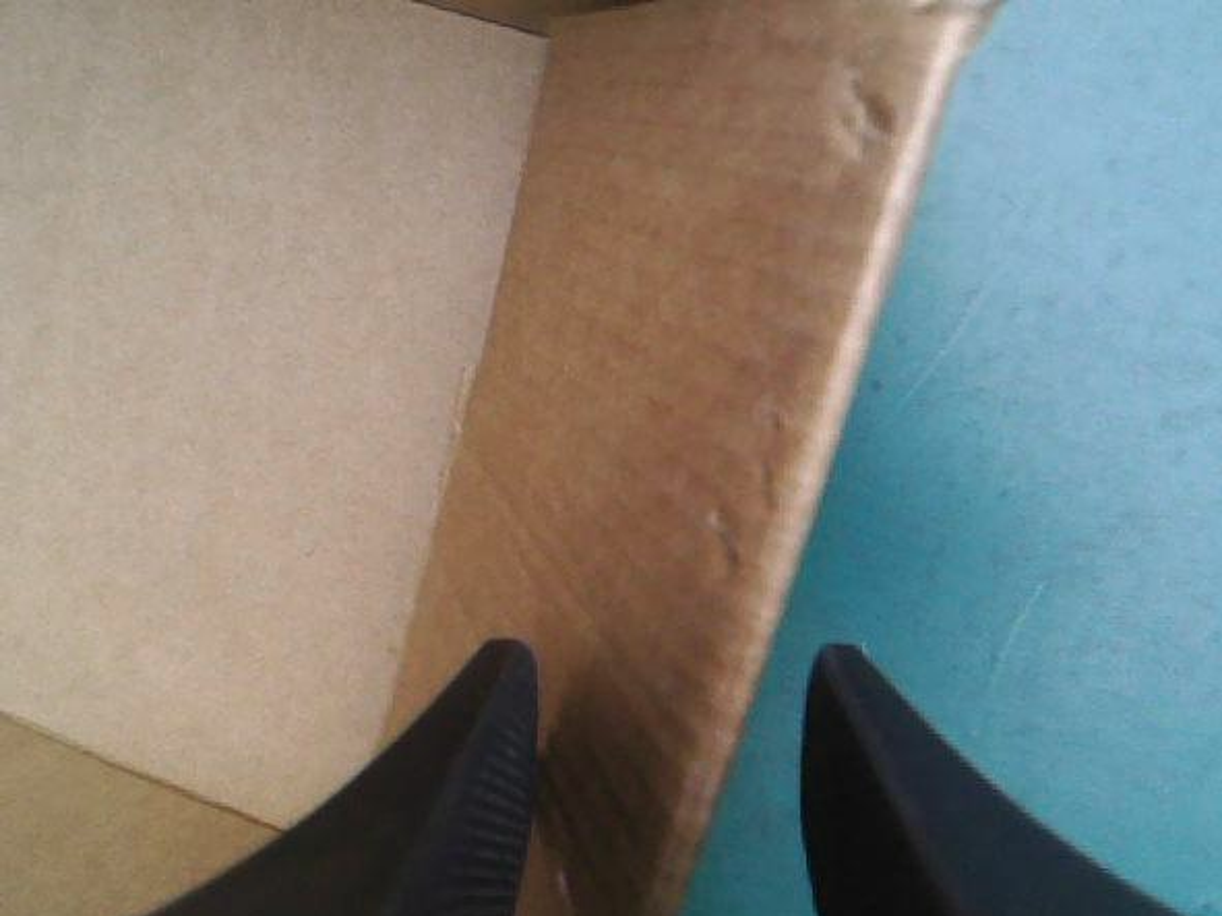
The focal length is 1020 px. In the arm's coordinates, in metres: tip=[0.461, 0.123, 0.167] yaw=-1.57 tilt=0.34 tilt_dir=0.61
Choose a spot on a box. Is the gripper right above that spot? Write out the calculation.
Box: pixel (429, 331)
Where the gripper would land: (670, 716)
Error right in the image: about -0.064 m
Error up in the image: about 0.047 m
Image right, in the arm's axes = (cos(yaw), sin(yaw)) = (cos(-1.57), sin(-1.57)) = (0.001, -1.000)
Image up, in the arm's axes = (-sin(yaw), cos(yaw)) = (1.000, 0.001)
Move = error right * image right + error up * image up = -0.064 * (0.001, -1.000) + 0.047 * (1.000, 0.001) = (0.047, 0.064) m
Target = tip + move = (0.461, 0.123) + (0.047, 0.064) = (0.508, 0.187) m
Length of the move = sqrt(0.047^2 + 0.064^2) = 0.079 m
Lined up (within 0.02 m)? 0.079 >= 0.02, so no
